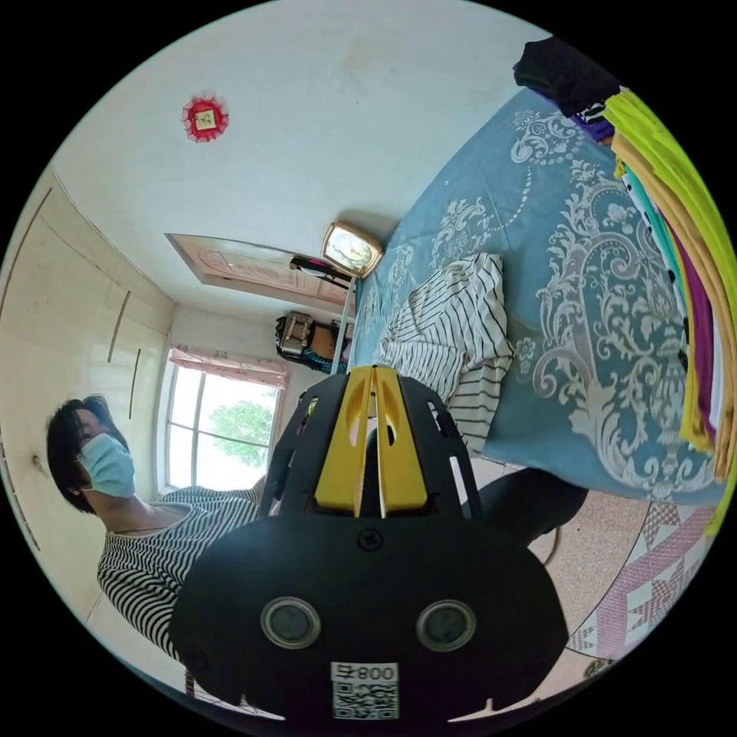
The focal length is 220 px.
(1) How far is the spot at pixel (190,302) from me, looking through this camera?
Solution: Approximately 3.79 meters
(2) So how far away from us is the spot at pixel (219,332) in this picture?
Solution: Approximately 4.33 meters
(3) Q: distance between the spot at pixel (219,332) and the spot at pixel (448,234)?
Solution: Approximately 5.31 meters
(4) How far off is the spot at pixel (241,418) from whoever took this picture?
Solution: Approximately 4.75 meters
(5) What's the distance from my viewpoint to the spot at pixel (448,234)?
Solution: Approximately 0.81 meters
